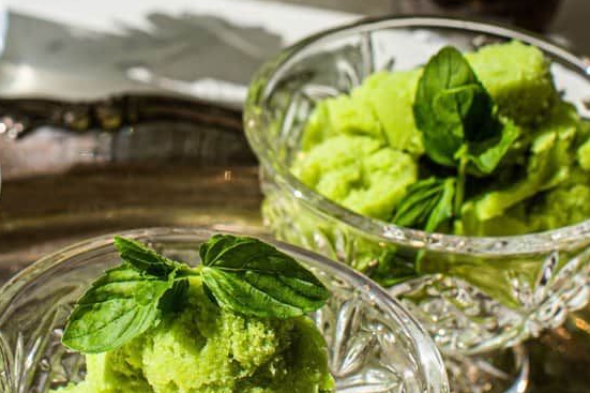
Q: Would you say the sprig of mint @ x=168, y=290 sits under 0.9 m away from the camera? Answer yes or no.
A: yes
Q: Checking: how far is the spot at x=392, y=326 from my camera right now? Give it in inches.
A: The depth is 26.6 in.
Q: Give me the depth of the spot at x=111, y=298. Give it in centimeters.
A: Depth: 63.5 cm.
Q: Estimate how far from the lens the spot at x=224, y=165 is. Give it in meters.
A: The spot at x=224, y=165 sits about 0.828 m away.
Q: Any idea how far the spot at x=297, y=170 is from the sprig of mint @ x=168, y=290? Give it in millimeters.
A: That's roughly 117 mm.
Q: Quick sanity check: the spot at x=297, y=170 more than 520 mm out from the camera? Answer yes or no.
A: yes
